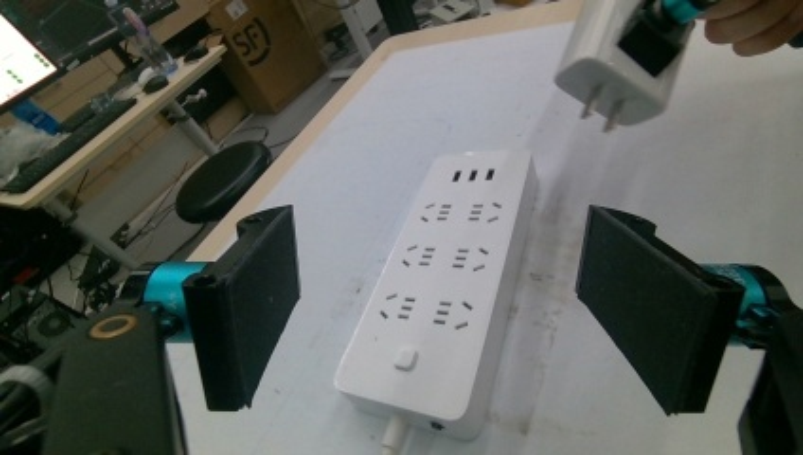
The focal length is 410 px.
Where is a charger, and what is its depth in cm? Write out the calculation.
Location: (618, 57)
Opposite edges: (570, 36), (677, 73)
Size in pixels = √((677 - 570)² + (73 - 36)²) = 113 px
Real size ≈ 4.8 cm
Depth = focal length × real size / size in pixels = 410 × 4.8 / 113 = 17.4 cm
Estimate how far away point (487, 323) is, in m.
0.236
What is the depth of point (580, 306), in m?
0.253
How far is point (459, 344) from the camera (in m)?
0.234
